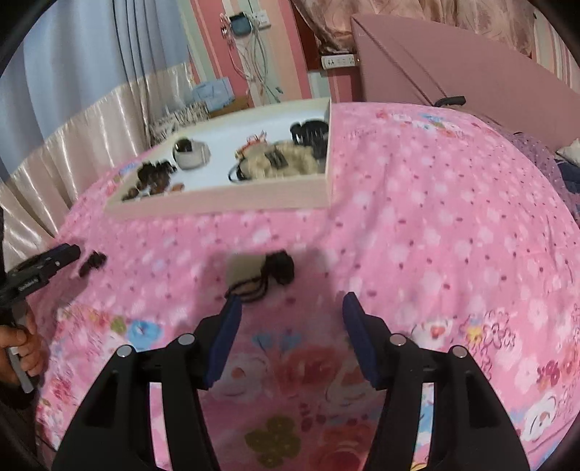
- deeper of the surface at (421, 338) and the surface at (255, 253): the surface at (255, 253)
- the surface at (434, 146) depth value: 0.210 m
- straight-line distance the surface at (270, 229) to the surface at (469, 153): 0.257 m
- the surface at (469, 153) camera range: 0.194 m
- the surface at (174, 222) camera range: 0.226 m
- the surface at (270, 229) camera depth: 0.186 m
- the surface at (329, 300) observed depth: 0.131 m
